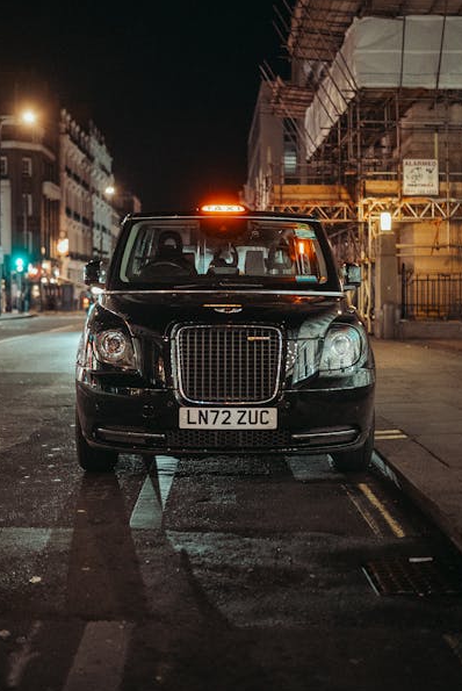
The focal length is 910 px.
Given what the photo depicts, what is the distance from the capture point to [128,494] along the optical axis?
20.2 ft

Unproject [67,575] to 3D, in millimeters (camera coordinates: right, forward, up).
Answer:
(-772, 4342, -1087)

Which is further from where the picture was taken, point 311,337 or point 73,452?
point 73,452

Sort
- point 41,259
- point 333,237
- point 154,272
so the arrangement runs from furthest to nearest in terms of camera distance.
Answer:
point 41,259, point 333,237, point 154,272

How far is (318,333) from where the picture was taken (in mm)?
5959

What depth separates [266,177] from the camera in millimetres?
27996

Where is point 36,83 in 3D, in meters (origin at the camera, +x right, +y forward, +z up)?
(-16.72, 77.74, 22.55)

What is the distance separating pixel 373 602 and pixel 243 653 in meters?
0.82

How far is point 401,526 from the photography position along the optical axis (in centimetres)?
533

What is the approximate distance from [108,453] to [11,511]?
1.13 metres

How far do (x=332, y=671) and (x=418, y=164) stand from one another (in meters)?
22.1

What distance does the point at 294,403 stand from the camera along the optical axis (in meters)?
5.81

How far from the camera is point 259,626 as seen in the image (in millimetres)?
3671

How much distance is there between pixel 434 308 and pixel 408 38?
7926 mm

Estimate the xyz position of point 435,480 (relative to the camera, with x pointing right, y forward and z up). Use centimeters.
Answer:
(136, 610, -90)

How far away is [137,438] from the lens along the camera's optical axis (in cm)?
586

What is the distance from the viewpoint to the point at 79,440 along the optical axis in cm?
661

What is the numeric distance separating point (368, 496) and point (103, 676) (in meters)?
3.25

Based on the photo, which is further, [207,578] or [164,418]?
[164,418]

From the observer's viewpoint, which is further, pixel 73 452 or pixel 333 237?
pixel 333 237

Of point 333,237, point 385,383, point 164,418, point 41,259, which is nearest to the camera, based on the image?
point 164,418

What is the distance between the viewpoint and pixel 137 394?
229 inches

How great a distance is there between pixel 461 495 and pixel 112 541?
2184mm
